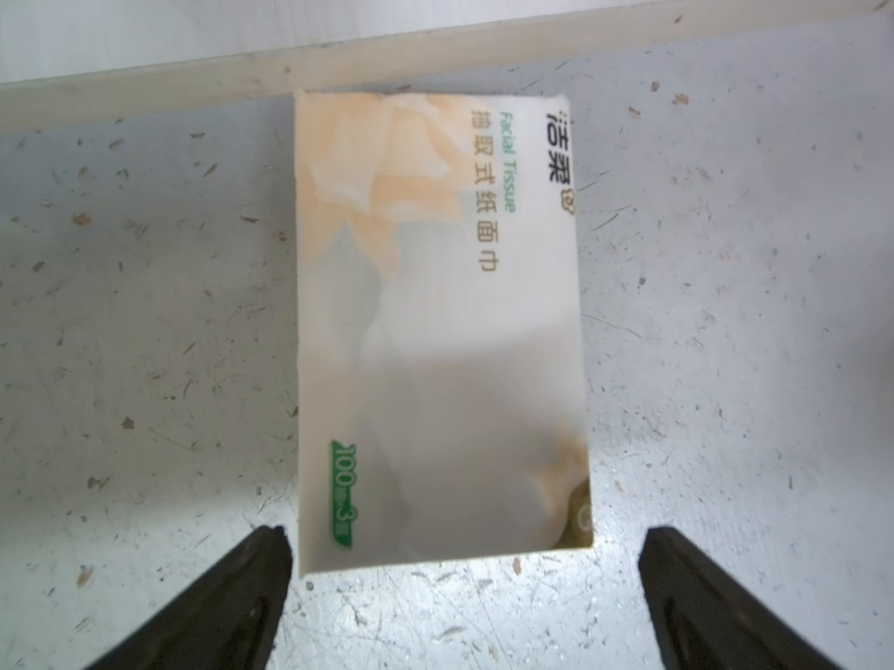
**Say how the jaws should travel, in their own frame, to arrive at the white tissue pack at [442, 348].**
0.7 cm left / 3.7 cm up / 3.1 cm forward.

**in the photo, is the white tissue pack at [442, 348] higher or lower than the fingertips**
Higher.

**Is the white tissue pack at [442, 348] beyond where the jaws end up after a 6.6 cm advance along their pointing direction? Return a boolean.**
False

